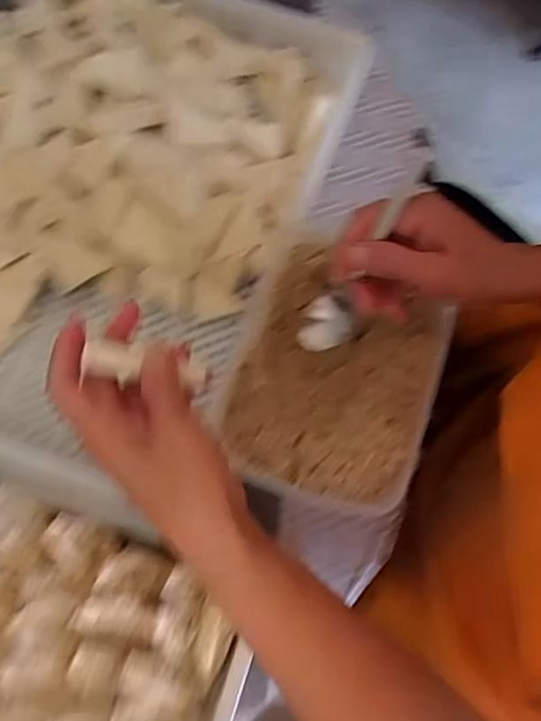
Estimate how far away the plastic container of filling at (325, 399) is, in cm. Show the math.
Edge pixels: (331, 240), (254, 478)
True size ≈ 20.0 cm
Size in pixels = sqrt((331 - 254)^2 + (478 - 240)^2) = 250 px
Focal length ≈ 570 px
Depth = focal length * true size / size in pixels = 570 * 20.0 / 250 = 45.6 cm
